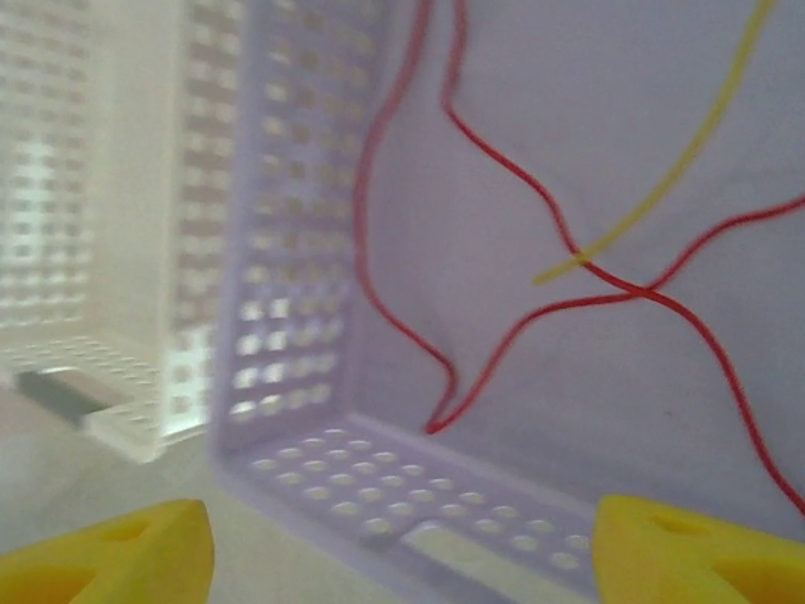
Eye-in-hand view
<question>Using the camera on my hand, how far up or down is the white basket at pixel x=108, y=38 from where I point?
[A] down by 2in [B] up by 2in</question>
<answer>[B]</answer>
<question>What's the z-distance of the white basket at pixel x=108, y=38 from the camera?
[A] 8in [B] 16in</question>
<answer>[B]</answer>
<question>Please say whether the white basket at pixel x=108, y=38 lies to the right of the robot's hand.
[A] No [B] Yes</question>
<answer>[A]</answer>
